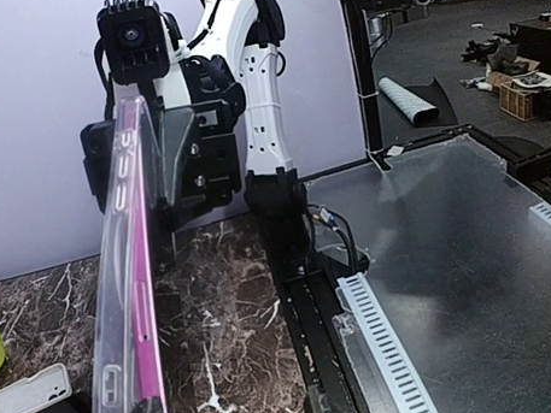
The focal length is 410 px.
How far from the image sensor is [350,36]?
761 mm

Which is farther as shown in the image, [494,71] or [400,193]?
[494,71]

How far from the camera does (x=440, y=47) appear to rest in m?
4.257

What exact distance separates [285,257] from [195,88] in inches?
15.15

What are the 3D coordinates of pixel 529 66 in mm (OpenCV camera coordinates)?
(2159, -1128, 2892)

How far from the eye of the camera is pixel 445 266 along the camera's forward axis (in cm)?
57.7

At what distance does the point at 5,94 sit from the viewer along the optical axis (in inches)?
26.70

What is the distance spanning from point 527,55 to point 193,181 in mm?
3760

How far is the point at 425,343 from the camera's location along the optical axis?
0.471 metres

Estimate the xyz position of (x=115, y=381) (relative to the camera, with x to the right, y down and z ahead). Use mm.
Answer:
(-43, 48, 100)

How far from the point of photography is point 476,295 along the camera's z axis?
515mm

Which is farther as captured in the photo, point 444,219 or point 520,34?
point 520,34

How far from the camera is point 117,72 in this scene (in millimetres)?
224

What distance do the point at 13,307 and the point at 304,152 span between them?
0.690 m

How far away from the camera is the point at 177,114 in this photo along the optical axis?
0.244 meters

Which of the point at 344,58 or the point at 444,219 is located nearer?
the point at 444,219

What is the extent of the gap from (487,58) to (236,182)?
13.863ft

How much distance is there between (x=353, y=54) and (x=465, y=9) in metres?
6.243

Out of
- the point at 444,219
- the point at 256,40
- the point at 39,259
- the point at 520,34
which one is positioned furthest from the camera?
the point at 520,34

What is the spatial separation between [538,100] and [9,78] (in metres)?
3.132

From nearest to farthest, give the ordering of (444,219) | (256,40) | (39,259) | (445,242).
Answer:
1. (256,40)
2. (445,242)
3. (444,219)
4. (39,259)

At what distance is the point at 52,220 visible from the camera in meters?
0.830

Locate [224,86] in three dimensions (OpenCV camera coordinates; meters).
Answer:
(-0.046, -0.113, 0.374)
